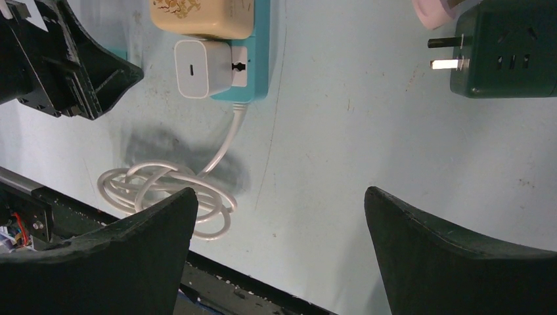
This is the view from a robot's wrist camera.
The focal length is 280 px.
### If I add a logo on one half, which half keeps it off the dark green adapter, right or left?
Left.

### Would pulling the dark green adapter to the left bring it closer to the centre of the photo?
Yes.

### If the teal plug block at (240, 94) were moved to exactly where the dark green adapter is, would it look bigger in the photo?
Yes.

